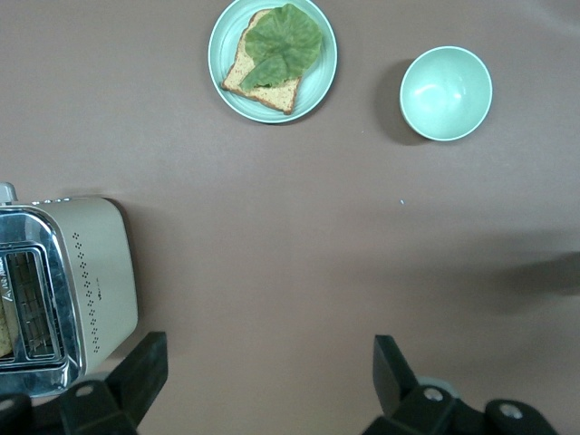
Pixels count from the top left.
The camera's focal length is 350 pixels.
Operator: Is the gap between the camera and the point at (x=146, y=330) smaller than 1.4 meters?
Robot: Yes.
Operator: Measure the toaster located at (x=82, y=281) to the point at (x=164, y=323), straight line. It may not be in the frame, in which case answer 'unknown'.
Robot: 0.201 meters.
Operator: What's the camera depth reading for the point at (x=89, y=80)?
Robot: 0.567 meters.
